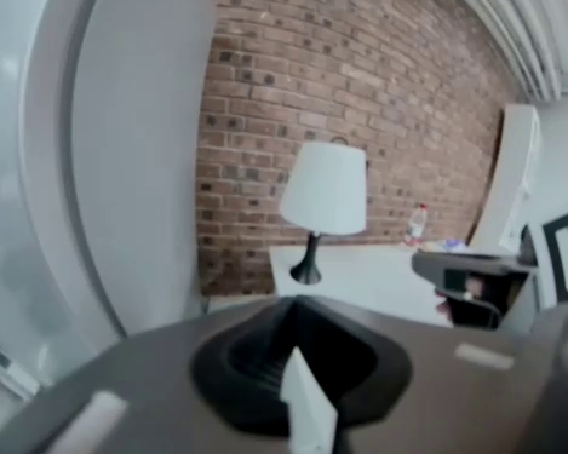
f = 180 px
Estimate the camera's range to point column 182, row 103.
Answer:
roughly 12.5 in
Give me the range from the camera to point column 212, row 61.
Answer:
roughly 17.7 in
Distance from camera to point column 273, row 241 minus distance to point column 182, row 124: what is it?
Answer:
roughly 17.7 in
Less than 70 in between the lens and point column 246, row 241? Write 1 for yes and 0 for no.
Answer:
1
